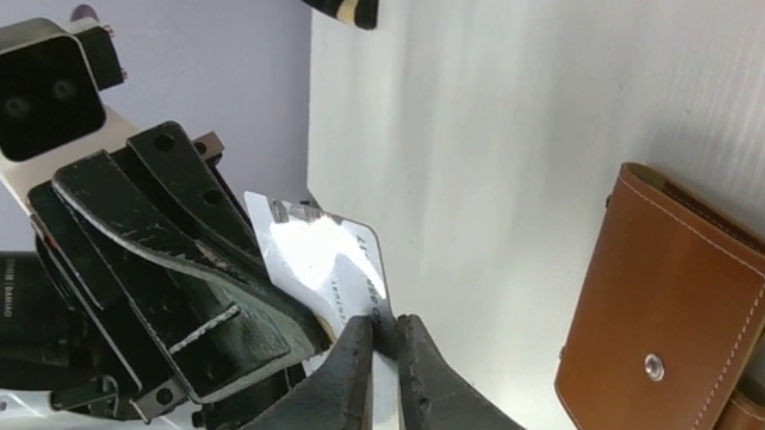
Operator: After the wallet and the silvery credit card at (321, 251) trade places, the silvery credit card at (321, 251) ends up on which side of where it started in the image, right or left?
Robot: Right
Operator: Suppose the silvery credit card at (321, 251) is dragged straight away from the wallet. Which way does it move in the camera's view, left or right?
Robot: Left
